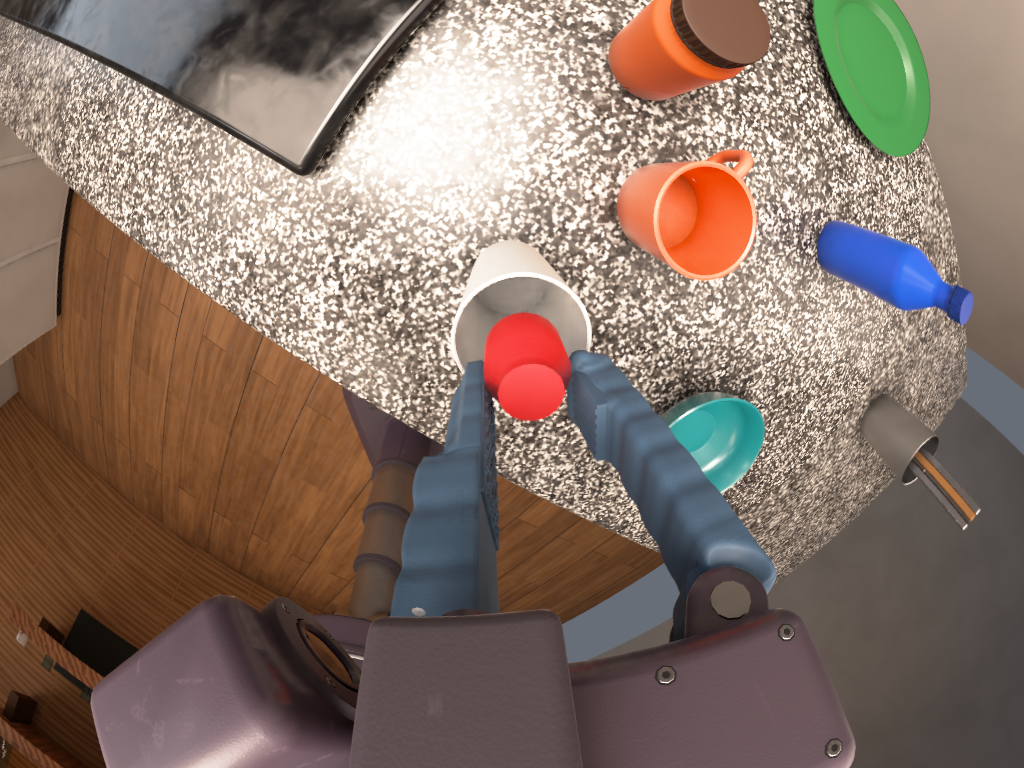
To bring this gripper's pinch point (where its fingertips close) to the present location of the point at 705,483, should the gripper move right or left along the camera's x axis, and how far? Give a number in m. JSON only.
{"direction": "right", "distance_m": 0.070}

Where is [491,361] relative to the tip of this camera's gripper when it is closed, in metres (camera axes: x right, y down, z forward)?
(0.002, -0.012, -0.035)

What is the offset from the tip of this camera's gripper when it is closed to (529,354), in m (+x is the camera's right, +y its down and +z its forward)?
(0.018, -0.015, -0.042)

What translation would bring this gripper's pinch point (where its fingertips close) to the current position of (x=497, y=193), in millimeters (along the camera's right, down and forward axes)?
(-2, -168, 107)

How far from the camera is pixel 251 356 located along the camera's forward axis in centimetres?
132.3

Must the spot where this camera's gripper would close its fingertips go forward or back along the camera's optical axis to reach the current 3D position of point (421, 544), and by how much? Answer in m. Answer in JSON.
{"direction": "back", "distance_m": 0.106}

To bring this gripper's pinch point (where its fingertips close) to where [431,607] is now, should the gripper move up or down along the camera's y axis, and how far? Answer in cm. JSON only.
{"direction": "down", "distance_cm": 5.0}

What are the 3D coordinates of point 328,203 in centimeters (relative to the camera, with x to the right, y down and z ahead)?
(-16.8, -16.5, 30.1)

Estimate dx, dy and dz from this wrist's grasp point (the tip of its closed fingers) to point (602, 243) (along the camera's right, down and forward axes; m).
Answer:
(0.094, -0.133, 0.133)

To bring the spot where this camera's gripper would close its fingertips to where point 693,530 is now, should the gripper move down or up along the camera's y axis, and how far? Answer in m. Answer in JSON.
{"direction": "down", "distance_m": 0.038}

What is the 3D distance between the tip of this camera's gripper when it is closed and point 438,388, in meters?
0.21

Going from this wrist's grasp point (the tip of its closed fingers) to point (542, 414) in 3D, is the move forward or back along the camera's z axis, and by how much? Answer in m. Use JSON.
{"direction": "back", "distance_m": 0.036}

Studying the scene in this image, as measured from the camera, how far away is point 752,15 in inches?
4.89

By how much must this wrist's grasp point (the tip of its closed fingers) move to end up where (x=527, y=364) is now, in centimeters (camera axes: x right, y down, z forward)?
(1.7, -1.0, -4.9)

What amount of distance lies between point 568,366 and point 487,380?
0.04m

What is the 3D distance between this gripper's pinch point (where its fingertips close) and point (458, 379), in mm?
203

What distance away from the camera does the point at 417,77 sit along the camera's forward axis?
25.1cm

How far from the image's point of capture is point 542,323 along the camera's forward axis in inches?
7.12

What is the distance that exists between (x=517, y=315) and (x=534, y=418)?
0.172ft

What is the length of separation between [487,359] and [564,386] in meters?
0.04
